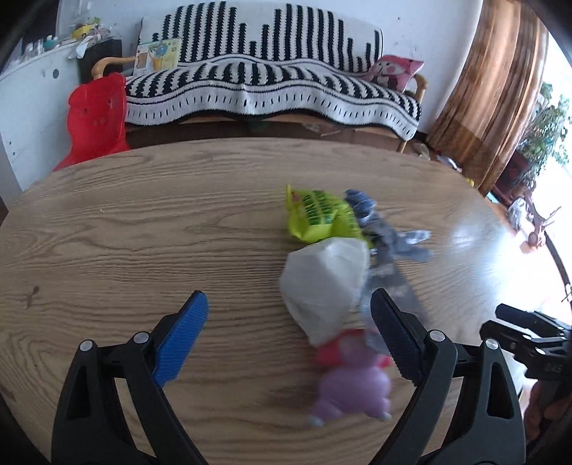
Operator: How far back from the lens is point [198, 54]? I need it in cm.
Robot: roughly 89.0 centimetres
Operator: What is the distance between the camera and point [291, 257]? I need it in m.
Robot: roughly 0.159 metres
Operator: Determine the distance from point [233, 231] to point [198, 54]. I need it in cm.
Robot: roughly 131.0 centimetres
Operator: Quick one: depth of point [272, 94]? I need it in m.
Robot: roughly 0.753 metres
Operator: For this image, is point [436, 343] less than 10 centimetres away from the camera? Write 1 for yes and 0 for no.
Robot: 1
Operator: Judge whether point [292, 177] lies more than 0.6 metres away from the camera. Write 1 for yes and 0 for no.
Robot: 0
